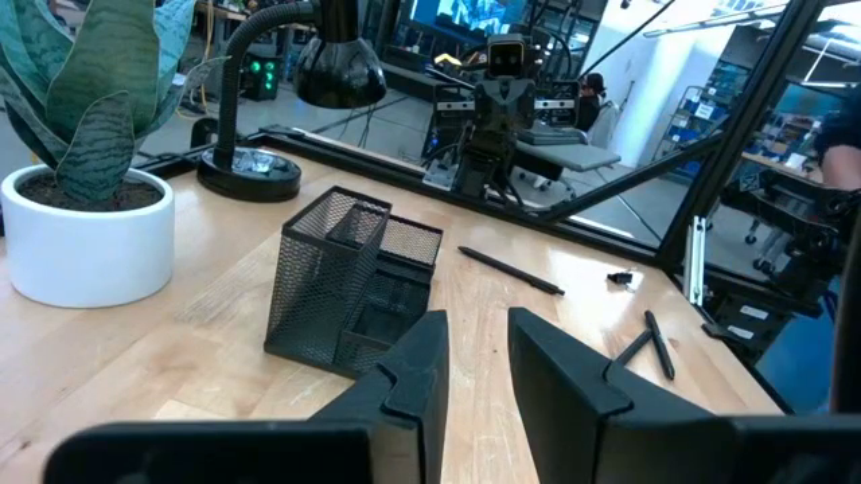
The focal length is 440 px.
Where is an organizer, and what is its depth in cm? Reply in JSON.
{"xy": [353, 291], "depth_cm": 28.9}
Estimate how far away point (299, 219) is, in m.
0.298
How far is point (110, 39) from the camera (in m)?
0.233
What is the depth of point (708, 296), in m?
0.773
